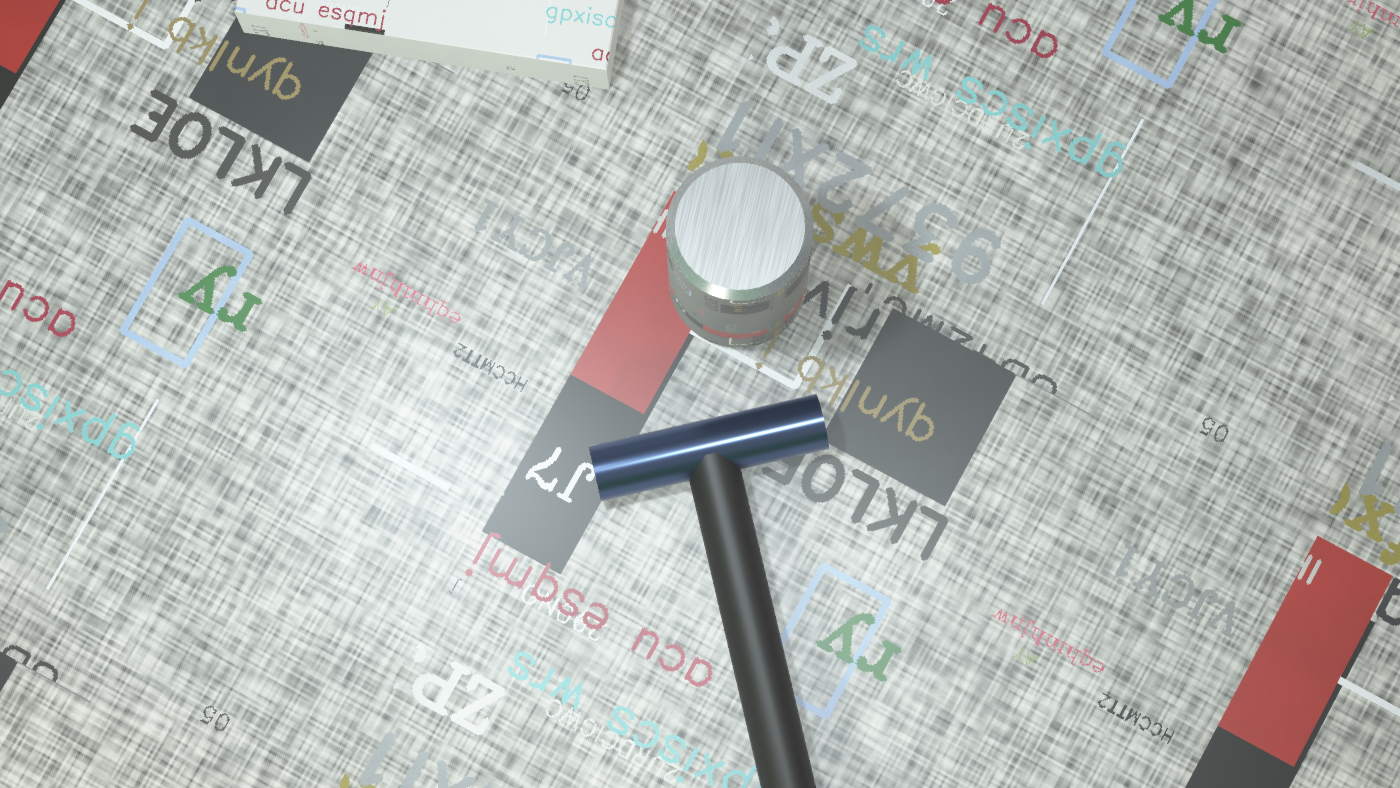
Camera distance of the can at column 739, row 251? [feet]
5.3 ft
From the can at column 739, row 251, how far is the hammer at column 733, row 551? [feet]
0.5 ft
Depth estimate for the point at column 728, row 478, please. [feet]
5.6 ft
